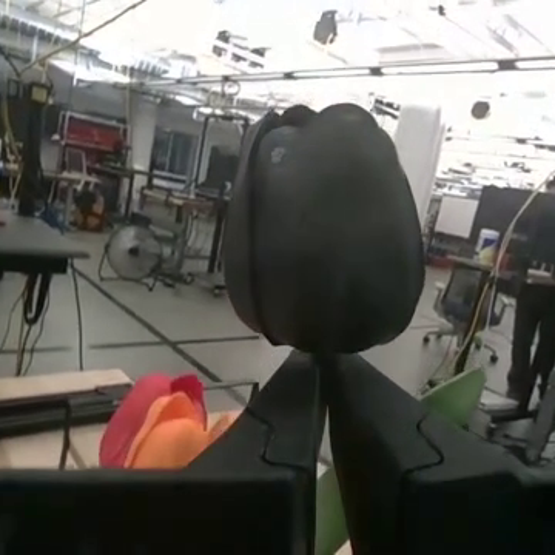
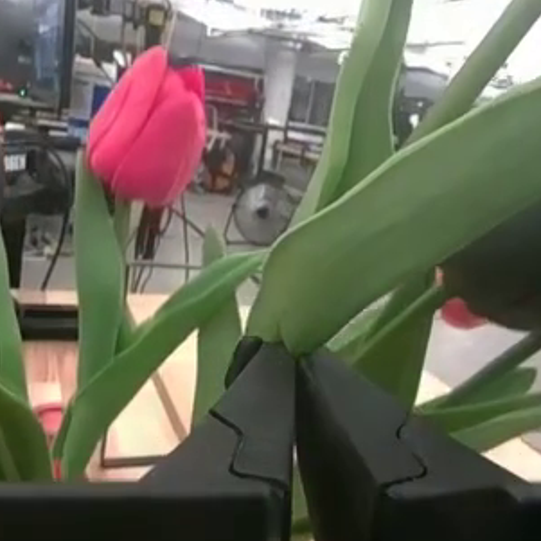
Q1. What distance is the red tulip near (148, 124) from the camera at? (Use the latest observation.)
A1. about 17.8 cm

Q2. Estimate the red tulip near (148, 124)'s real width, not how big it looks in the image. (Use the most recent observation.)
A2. about 3.5 cm

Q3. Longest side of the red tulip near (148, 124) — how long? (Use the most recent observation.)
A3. about 4.9 cm

